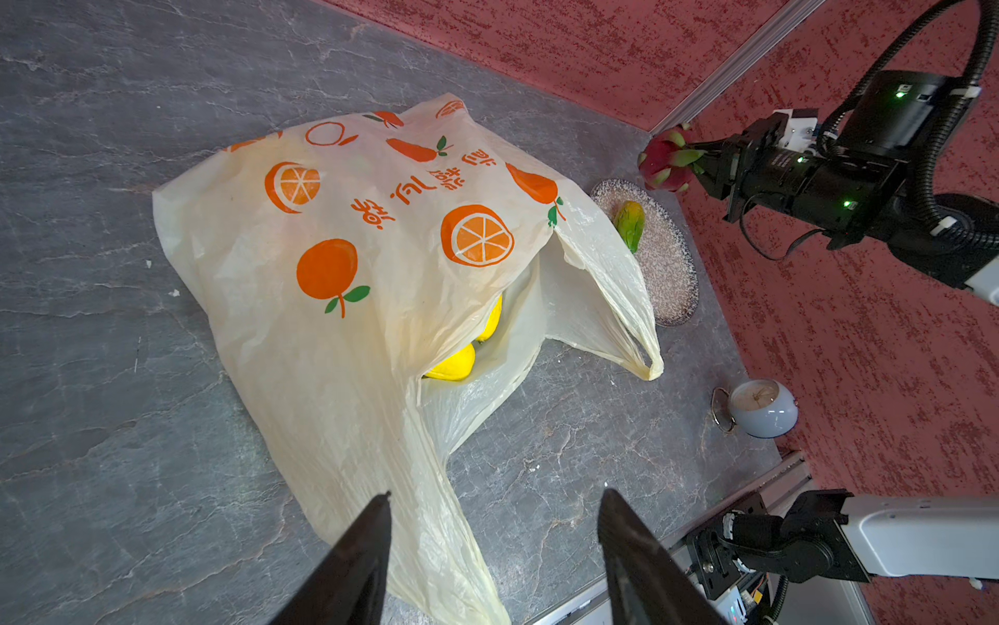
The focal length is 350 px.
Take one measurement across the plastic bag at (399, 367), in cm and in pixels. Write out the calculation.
Actual size ≈ 34.5 cm
Edge pixels: (264, 439), (626, 248)
Apparent size = sqrt((626 - 264)^2 + (439 - 248)^2) = 409 px
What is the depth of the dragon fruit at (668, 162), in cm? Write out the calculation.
Actual size ≈ 7.9 cm
Edge pixels: (649, 142), (689, 184)
Apparent size = sqrt((689 - 649)^2 + (184 - 142)^2) = 58 px
Depth = focal length * actual size / apparent size = 350 * 7.9 / 58 = 47.7 cm
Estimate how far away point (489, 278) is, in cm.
23.8
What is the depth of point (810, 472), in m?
0.671
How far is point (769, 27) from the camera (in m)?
0.684
